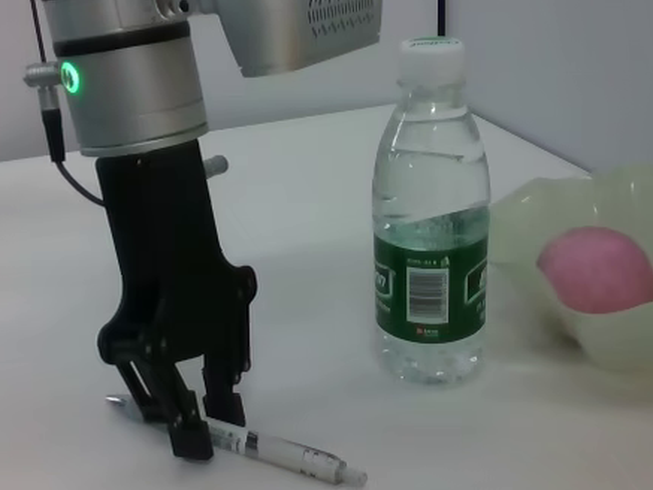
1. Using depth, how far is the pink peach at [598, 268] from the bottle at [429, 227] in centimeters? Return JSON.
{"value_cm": 11.0}
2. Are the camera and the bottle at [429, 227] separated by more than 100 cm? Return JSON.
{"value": false}
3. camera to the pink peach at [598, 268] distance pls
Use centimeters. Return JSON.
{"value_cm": 49.4}
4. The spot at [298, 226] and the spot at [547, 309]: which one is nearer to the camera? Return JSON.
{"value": "spot at [547, 309]"}
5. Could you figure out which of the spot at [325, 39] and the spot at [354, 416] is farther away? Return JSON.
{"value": "spot at [354, 416]"}
